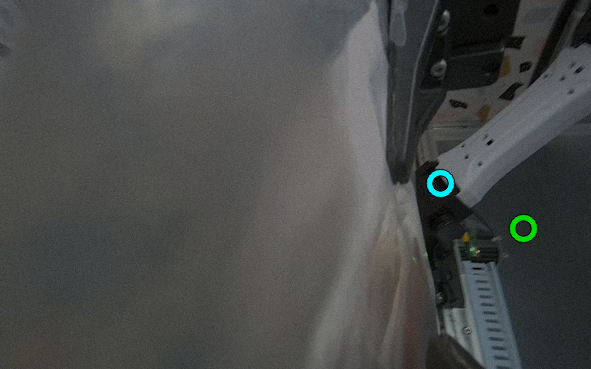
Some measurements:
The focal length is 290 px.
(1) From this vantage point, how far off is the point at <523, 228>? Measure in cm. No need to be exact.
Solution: 46
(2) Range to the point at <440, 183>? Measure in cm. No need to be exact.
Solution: 38
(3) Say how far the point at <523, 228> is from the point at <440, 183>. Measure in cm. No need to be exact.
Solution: 22
